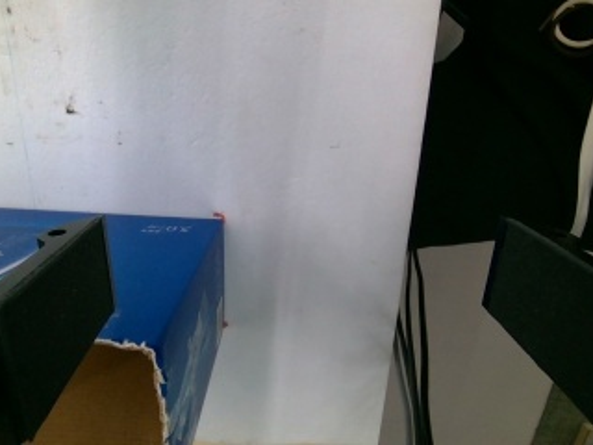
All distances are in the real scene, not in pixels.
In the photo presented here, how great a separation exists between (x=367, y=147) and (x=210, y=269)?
141 millimetres

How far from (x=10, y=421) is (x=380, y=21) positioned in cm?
28.3

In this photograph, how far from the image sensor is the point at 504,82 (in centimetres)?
37.8

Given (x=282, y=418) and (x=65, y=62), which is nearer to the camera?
(x=65, y=62)

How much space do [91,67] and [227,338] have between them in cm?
23.6

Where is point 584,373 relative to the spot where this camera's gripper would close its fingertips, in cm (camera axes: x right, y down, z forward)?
(5.3, 2.0, -3.6)

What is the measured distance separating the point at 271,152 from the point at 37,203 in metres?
0.190

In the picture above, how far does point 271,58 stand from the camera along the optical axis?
274mm

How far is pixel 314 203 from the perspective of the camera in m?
0.306

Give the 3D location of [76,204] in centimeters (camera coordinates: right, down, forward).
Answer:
(-17.3, -1.4, 30.3)

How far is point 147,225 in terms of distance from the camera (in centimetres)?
28.6

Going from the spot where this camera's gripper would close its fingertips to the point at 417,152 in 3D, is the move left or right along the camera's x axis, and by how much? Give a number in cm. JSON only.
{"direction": "right", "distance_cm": 8.6}

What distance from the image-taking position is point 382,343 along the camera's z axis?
0.345 metres

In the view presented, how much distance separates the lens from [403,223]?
31.2 cm

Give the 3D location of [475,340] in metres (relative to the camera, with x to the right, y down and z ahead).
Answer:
(0.428, 0.284, 1.002)

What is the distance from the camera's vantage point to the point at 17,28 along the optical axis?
26.5 cm

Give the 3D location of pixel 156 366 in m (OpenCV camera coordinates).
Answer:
(-0.058, 0.060, 0.163)

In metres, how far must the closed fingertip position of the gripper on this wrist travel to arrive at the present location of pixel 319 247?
0.204

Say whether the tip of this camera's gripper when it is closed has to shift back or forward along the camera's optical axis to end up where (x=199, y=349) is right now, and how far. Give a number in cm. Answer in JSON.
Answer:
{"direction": "forward", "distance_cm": 11.8}

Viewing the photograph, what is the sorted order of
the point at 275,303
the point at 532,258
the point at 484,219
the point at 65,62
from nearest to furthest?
the point at 532,258, the point at 65,62, the point at 275,303, the point at 484,219

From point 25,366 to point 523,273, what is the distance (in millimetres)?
100

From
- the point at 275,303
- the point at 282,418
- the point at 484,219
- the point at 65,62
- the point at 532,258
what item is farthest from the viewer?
the point at 484,219

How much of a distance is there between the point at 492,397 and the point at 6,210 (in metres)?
1.152

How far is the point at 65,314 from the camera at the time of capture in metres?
0.076

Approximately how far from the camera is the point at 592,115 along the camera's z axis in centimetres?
35.6

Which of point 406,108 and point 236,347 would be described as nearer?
point 406,108

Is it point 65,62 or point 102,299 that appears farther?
point 65,62
